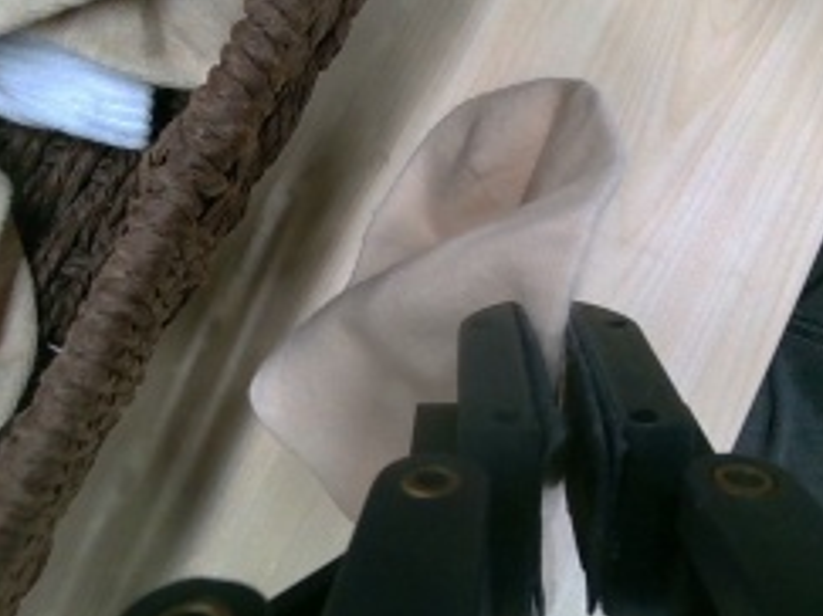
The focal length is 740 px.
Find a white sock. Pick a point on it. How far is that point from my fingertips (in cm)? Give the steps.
Where the fingertips would meet: pixel (533, 367), depth: about 11.4 cm
White sock: pixel (35, 82), depth: about 17.5 cm
Ahead = object depth - fingertip depth = 17.5 - 11.4 = 6.1 cm
Right of the fingertips: about -11.4 cm
Down from the fingertips: about -6.4 cm
Distance = sqrt(ahead^2 + right^2 + down^2) = sqrt(6.1^2 + (-11.4)^2 + (-6.4)^2) = 14.4 cm
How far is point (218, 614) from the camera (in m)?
0.057
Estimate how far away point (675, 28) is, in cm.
24.3
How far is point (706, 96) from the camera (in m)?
0.247
